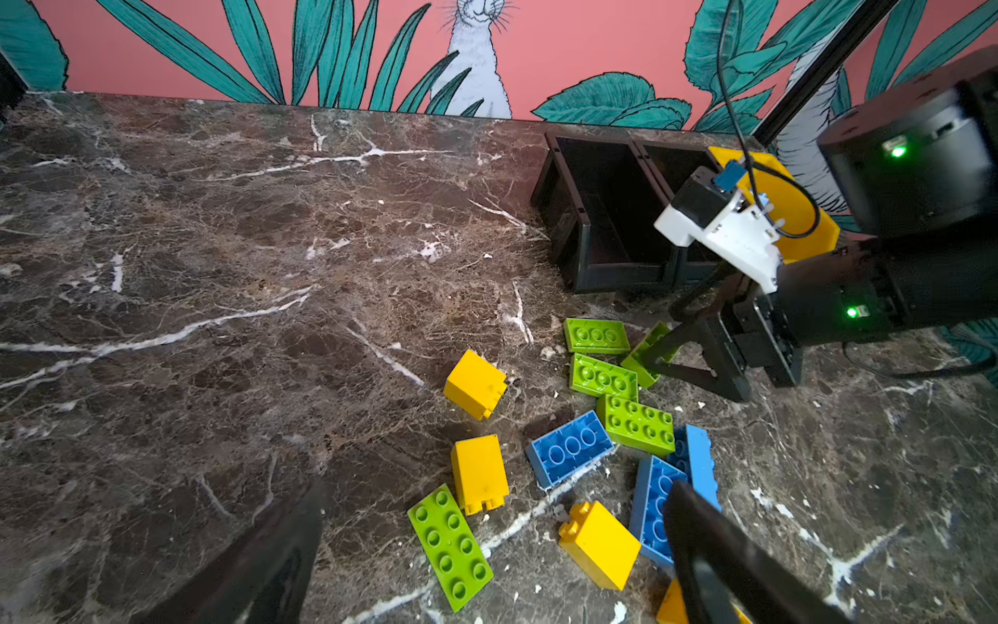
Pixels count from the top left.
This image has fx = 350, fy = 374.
> If the wrist rolled 180 degrees so the camera is upside down, would the green lego at column 448, row 542 show up to the right or left of the yellow studded plastic brick at column 601, row 544?
Right
> Which half of a non-mirrored copy of this photo contains the part of the yellow bin at column 791, row 206, right or left?
Right
> In a top-bottom mirrored copy of this photo, which side shows the yellow bin at column 791, row 206, left or right?
Right
> After a 90-degree counterclockwise rotation of the image, is the yellow studded plastic brick at column 601, row 544 positioned above or below the green lego at column 448, row 542?
Above
